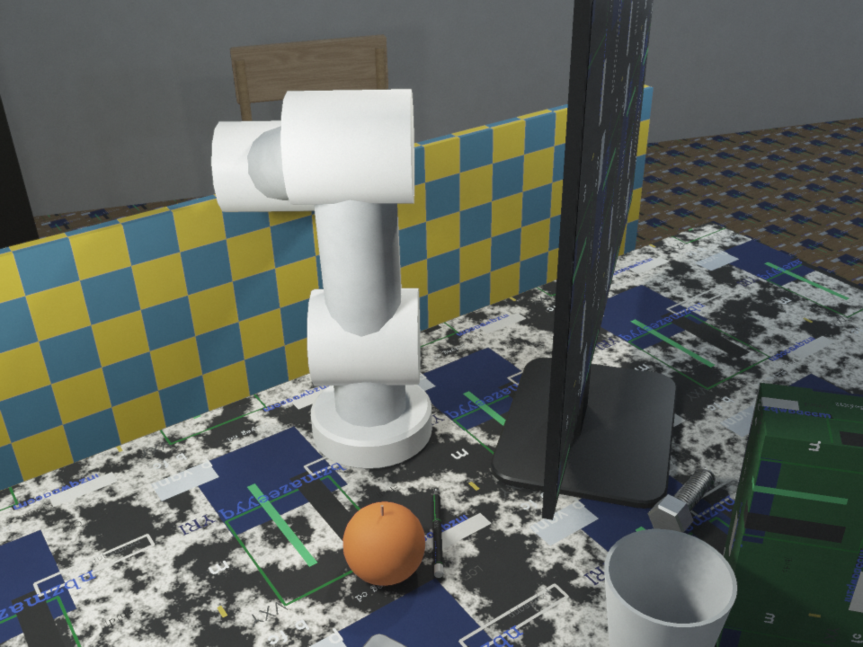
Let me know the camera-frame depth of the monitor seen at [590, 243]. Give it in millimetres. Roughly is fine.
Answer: 619 millimeters from the camera.
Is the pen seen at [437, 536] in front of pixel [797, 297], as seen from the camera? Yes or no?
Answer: Yes
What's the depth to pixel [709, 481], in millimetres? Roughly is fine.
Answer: It's roughly 835 millimeters from the lens.
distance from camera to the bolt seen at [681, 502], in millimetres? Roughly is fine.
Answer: It's roughly 795 millimeters from the lens.
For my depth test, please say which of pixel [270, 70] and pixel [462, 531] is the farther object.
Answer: Pixel [270, 70], it's more distant.
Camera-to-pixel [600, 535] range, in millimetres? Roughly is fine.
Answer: About 806 millimeters from the camera.
